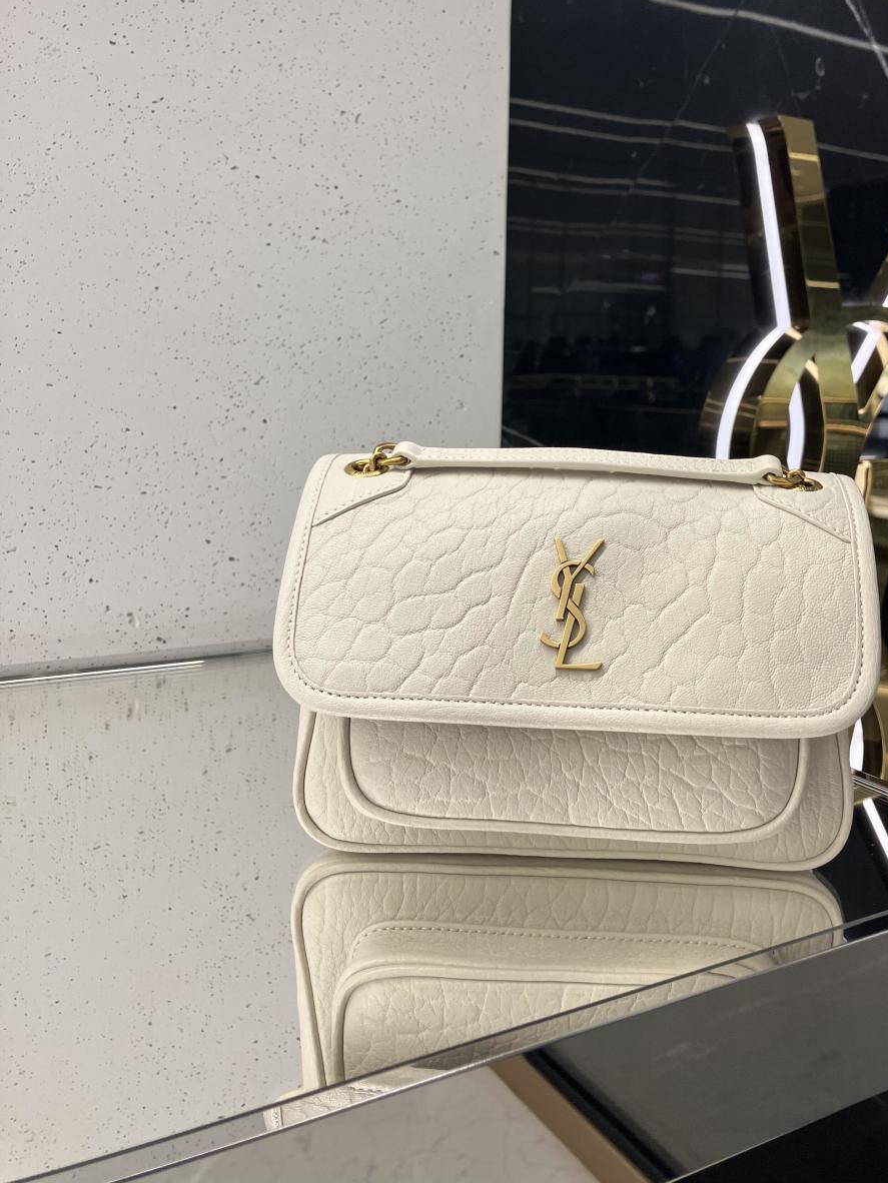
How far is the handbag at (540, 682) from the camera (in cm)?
59.7
